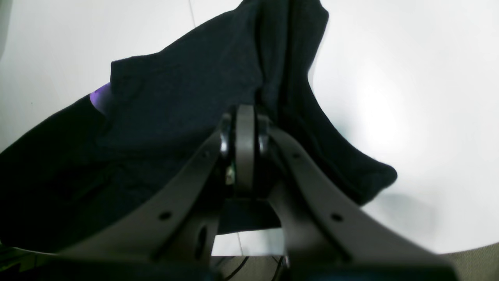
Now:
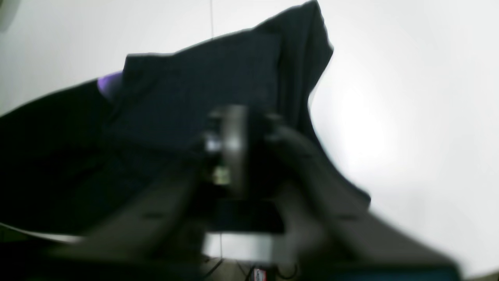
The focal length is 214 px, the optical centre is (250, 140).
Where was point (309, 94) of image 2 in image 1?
[308, 69]
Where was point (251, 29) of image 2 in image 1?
[233, 10]
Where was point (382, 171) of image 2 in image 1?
[404, 139]
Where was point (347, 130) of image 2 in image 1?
[357, 99]
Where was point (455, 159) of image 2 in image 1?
[490, 112]
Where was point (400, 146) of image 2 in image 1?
[422, 107]
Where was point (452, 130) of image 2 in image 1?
[481, 79]
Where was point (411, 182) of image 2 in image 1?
[439, 146]
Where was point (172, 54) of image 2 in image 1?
[156, 53]
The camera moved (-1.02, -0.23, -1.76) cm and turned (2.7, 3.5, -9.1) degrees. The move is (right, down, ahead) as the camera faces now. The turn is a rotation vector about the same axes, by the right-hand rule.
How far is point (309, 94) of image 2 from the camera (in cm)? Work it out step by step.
Same point in image 1: (308, 69)
Lens distortion: small
Corrected for the turn = (308, 69) rotated by (-2.7, -3.5, 9.1) degrees = (303, 90)
Parallax in x = 303 − 309 = -6 px, too small to triangulate
Estimated depth ≈ 22.5 cm
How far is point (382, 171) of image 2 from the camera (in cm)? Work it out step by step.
Same point in image 1: (404, 139)
Lens distortion: small
Corrected for the turn = (404, 139) rotated by (-2.7, -3.5, 9.1) degrees = (383, 171)
Parallax in x = 383 − 382 = 1 px, too small to triangulate
Estimated depth ≈ 19.8 cm
